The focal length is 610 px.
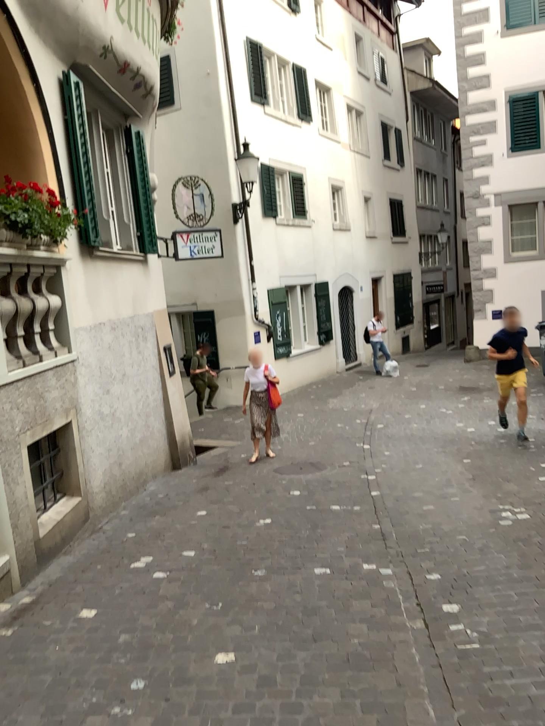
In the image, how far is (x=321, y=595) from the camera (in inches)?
148

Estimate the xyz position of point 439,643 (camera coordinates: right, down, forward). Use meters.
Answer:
(0.84, 1.44, 3.08)

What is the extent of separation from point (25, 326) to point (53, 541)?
5.66 ft

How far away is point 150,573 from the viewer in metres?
4.25

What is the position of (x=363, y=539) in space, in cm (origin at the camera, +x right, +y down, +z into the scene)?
(70, 139, 476)

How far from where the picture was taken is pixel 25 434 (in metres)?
4.43

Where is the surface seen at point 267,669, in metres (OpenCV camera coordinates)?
(-0.03, 1.49, 2.93)

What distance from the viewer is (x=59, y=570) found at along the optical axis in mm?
4367

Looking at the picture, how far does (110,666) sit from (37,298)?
2.81 metres

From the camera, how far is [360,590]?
382cm

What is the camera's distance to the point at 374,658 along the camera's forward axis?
2.99 m

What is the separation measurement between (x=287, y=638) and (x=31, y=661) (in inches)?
51.7

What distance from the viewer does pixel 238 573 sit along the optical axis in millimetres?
4195

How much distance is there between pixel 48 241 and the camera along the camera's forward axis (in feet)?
15.2

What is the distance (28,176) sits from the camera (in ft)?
16.3
